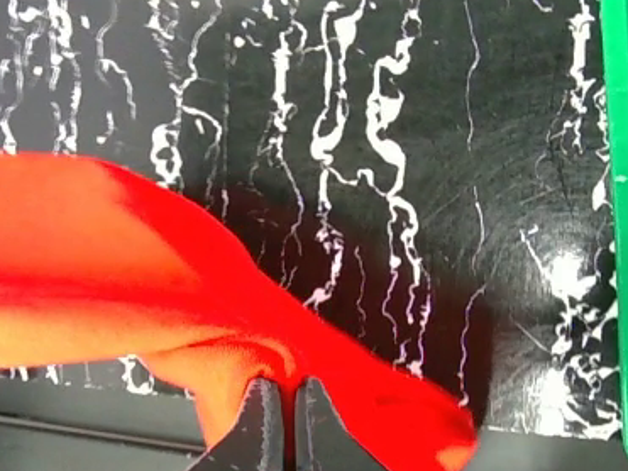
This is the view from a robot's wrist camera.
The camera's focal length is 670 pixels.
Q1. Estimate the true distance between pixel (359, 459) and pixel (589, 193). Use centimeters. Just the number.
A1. 33.7

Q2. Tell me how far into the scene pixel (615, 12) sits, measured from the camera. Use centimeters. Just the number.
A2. 33.5

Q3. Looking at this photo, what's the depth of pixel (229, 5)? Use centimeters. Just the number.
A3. 48.9

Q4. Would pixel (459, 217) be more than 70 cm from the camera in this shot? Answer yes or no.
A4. No.

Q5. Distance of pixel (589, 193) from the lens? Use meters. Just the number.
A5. 0.389

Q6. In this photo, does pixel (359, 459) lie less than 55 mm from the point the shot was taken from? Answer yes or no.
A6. No.

